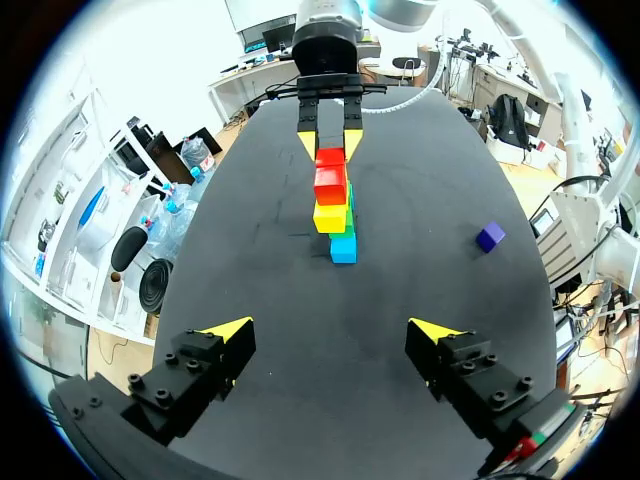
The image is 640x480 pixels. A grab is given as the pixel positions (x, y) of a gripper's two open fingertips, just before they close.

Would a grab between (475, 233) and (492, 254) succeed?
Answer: Yes

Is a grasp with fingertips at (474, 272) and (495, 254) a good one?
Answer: No

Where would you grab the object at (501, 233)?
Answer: [[477, 223], [501, 256]]

